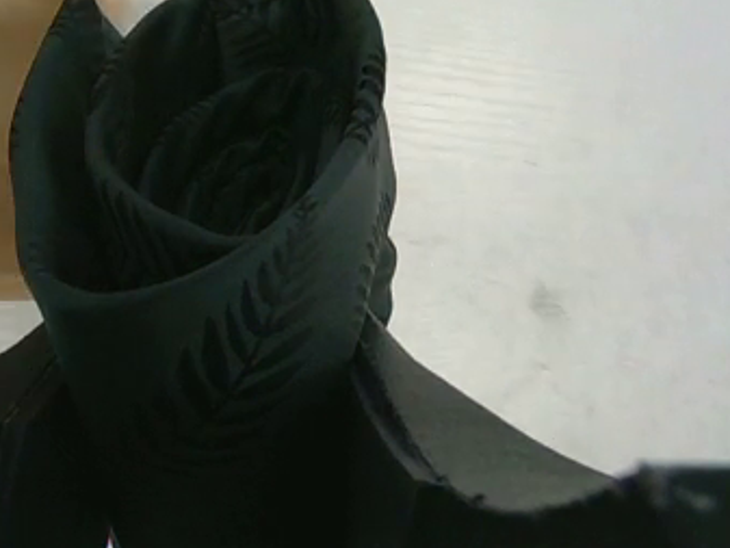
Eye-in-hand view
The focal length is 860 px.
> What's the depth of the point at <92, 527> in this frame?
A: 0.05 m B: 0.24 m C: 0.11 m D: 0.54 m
C
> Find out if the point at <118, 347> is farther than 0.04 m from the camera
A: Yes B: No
A
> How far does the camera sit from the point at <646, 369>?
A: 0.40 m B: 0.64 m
A
